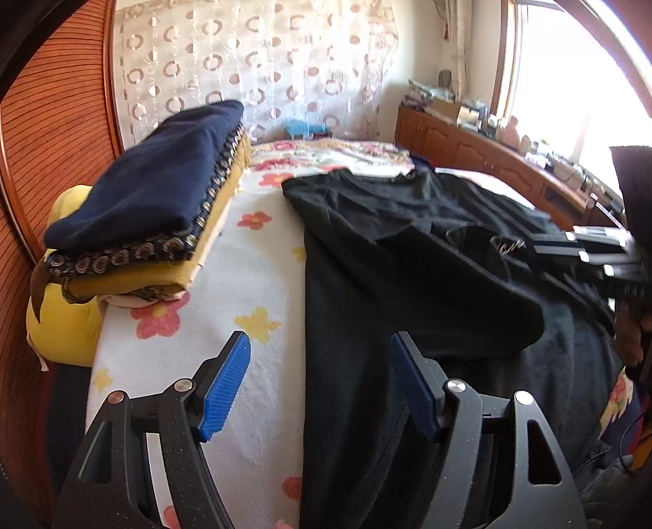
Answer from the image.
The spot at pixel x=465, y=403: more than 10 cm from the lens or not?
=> Nope
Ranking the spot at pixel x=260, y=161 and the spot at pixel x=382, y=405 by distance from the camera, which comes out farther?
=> The spot at pixel x=260, y=161
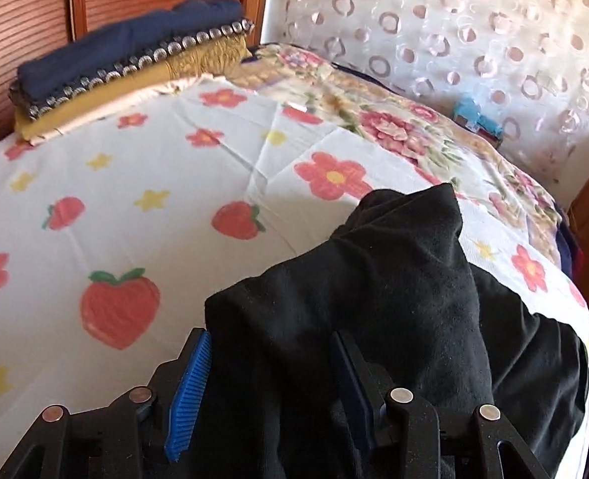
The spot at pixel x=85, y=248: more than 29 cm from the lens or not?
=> Nope
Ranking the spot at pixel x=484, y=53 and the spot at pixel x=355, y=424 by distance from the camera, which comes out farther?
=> The spot at pixel x=484, y=53
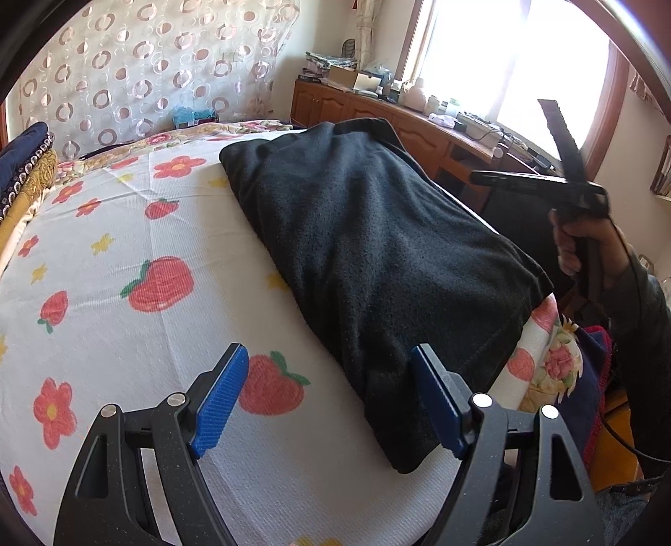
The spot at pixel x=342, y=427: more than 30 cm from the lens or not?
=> Nope
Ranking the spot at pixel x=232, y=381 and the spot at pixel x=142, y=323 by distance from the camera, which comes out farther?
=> The spot at pixel x=142, y=323
